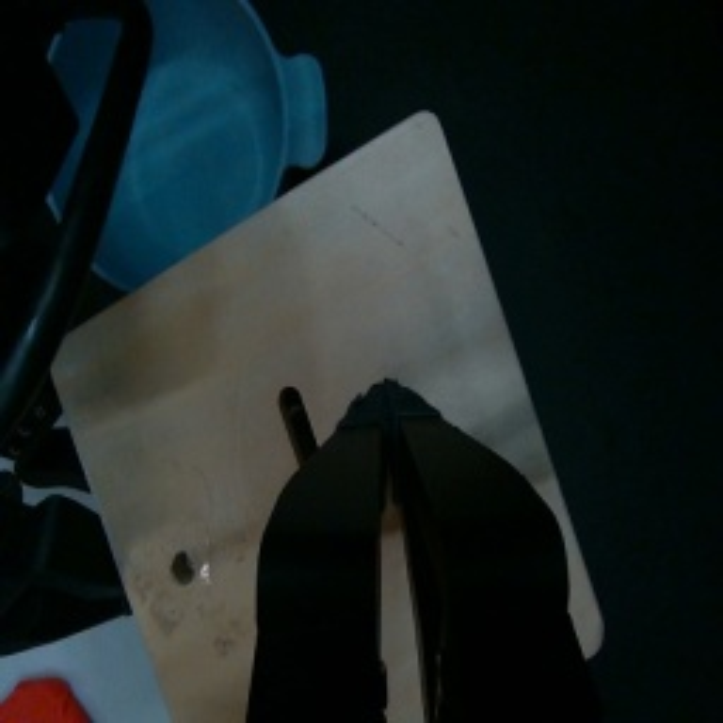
Operator: Point x=543, y=120 further away than point x=334, y=456? Answer yes or no.
Robot: yes
Operator: Could you tell me how far apart point x=247, y=249 and point x=687, y=549 really are?
Robot: 304 millimeters
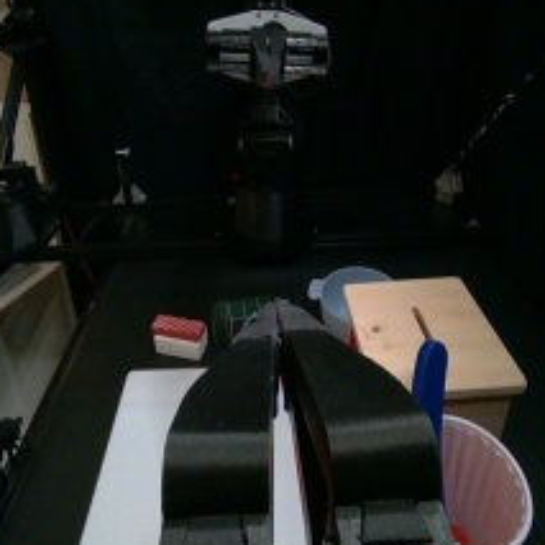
Operator: Point x=246, y=441 further away than point x=420, y=231? Answer yes or no.
Robot: no
Operator: Could you tell me how far apart point x=246, y=441 and point x=75, y=134 really are?
Robot: 976 millimeters
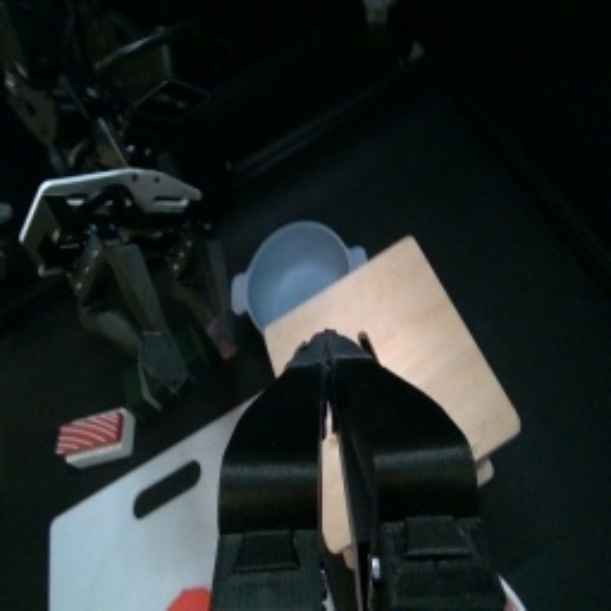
Operator: Point x=316, y=542 further away than point x=280, y=287? Answer yes or no.
Robot: no
Operator: Could you tell me how far apart point x=282, y=177 and point x=316, y=542 really are?
Robot: 542 millimeters
